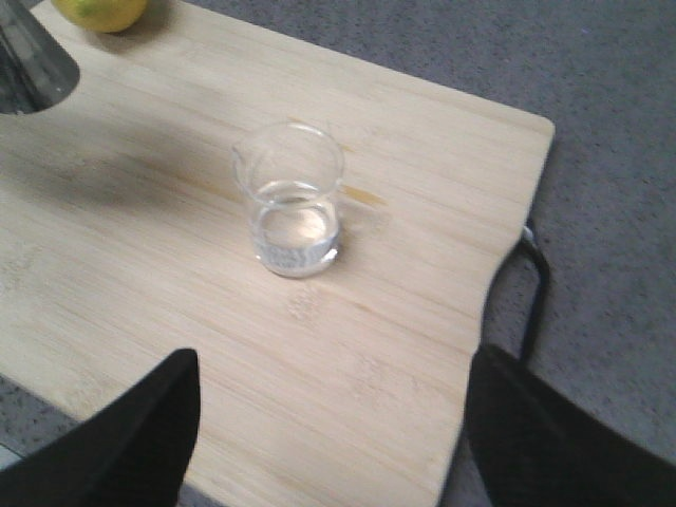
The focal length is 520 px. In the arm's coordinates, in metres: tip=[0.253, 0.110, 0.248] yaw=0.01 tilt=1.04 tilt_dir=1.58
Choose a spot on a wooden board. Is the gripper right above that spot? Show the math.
Wooden board: at (334, 372)
Where the gripper would land: (348, 499)
Error right in the picture ≈ -0.005 m
Error up in the picture ≈ 0.051 m
Picture right, in the arm's axes = (cos(yaw), sin(yaw)) = (cos(0.01), sin(0.01)) = (1.000, 0.010)
Picture up, in the arm's axes = (-sin(yaw), cos(yaw)) = (-0.010, 1.000)
Move = error right · picture right + error up · picture up = -0.005 · (1.000, 0.010) + 0.051 · (-0.010, 1.000) = (-0.006, 0.051) m
Target = tip + move = (0.253, 0.110) + (-0.006, 0.051) = (0.247, 0.161) m
Distance to move = √((-0.006)² + 0.051²) = 0.051 m
Lined up (within 0.02 m)? 0.051 ≥ 0.02, so no
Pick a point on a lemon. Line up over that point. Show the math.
Lemon: at (107, 16)
Where the gripper would land: (348, 499)
Error right in the picture ≈ -0.149 m
Error up in the picture ≈ 0.288 m
Picture right, in the arm's axes = (cos(yaw), sin(yaw)) = (cos(0.01), sin(0.01)) = (1.000, 0.010)
Picture up, in the arm's axes = (-sin(yaw), cos(yaw)) = (-0.010, 1.000)
Move = error right · picture right + error up · picture up = -0.149 · (1.000, 0.010) + 0.288 · (-0.010, 1.000) = (-0.152, 0.287) m
Target = tip + move = (0.253, 0.110) + (-0.152, 0.287) = (0.101, 0.397) m
Distance to move = √((-0.152)² + 0.287²) = 0.325 m
Lined up to begin with (within 0.02 m)? 0.325 ≥ 0.02, so no
